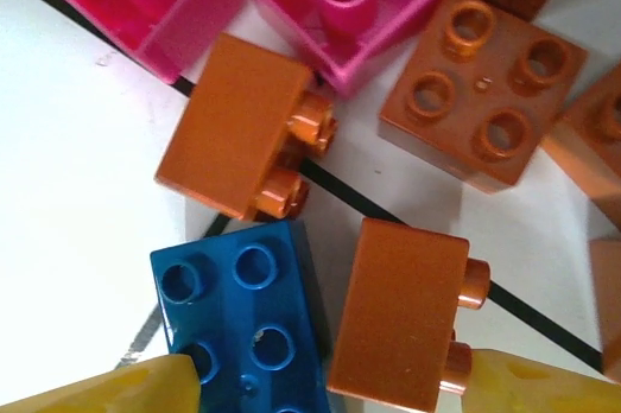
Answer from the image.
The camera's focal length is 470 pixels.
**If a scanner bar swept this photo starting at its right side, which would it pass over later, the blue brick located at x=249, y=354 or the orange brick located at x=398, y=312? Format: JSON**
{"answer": "the blue brick"}

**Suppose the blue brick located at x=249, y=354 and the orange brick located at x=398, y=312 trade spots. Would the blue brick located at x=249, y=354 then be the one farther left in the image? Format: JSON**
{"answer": "no"}

